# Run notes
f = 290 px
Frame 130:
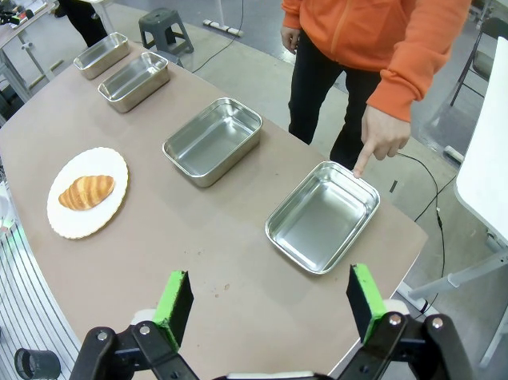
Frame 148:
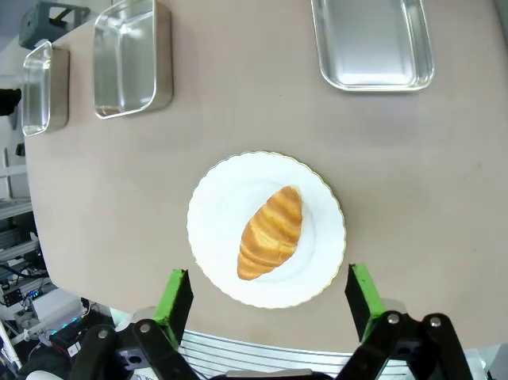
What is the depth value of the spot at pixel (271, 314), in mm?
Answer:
415 mm.
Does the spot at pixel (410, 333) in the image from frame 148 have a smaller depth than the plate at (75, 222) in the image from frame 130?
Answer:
Yes.
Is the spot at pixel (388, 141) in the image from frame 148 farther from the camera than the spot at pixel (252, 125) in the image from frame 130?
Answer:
No.
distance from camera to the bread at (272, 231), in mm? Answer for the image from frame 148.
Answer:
337 mm.
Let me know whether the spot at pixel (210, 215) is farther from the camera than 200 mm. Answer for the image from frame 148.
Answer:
Yes.
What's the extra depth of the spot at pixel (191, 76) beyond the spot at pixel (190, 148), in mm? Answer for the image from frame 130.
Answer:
122 mm.
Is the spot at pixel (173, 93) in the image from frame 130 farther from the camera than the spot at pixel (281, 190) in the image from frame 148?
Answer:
Yes.
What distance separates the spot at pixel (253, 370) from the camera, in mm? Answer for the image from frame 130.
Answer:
391 mm.
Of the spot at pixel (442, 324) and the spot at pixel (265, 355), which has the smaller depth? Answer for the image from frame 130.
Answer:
The spot at pixel (442, 324).
